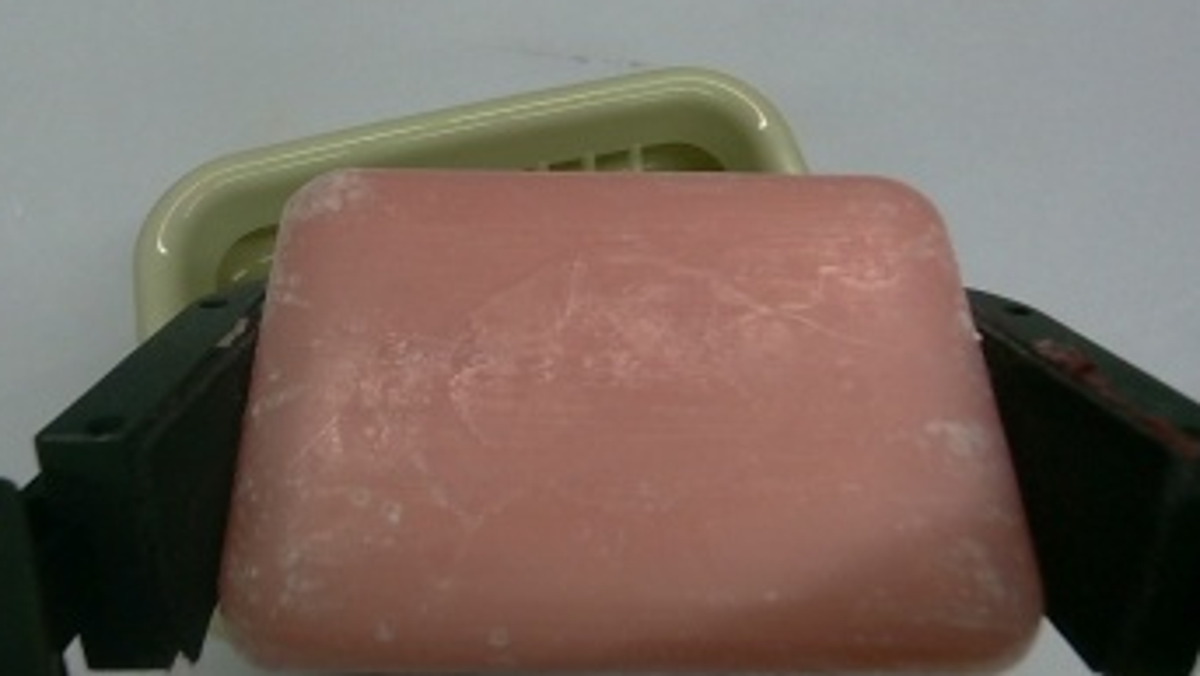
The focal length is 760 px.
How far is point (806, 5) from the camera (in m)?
0.200
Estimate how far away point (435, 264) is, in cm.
7.9
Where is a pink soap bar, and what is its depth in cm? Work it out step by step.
Pixel: (624, 453)
Edges: (246, 422), (995, 422)
Size in the image = 995 - 246 = 749 px
Actual size ≈ 7.3 cm
Distance = focal length × actual size / size in the image = 760 × 7.3 / 749 = 7.4 cm
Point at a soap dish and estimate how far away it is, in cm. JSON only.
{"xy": [669, 120], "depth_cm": 15.1}
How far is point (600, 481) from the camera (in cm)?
6.9
